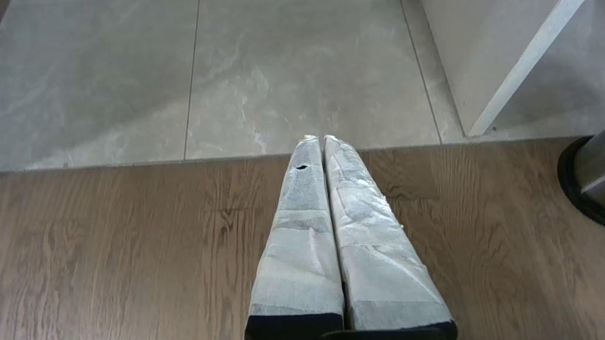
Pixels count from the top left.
### What's the depth of the surface at 118,10 in this frame?
1. 1154 mm
2. 302 mm
3. 590 mm
1

### Work out how far the surface at 147,12 is from the camera's viewpoint.
1. 499 mm
2. 1750 mm
3. 1152 mm
4. 758 mm
3

### Q: distance between the surface at 391,37 and the surface at 118,10?
1. 824 mm
2. 1808 mm
3. 376 mm
1

### From where this photo was taken, how far away is the surface at 513,290?
1. 1367 mm
2. 443 mm
3. 252 mm
4. 778 mm
4

### Tell me if the surface at 478,8 is farther away than the surface at 391,37.
1. Yes
2. No
2

### How much further from the camera does the surface at 18,116 appear to be than the surface at 586,314?
1. 132 mm
2. 205 mm
2

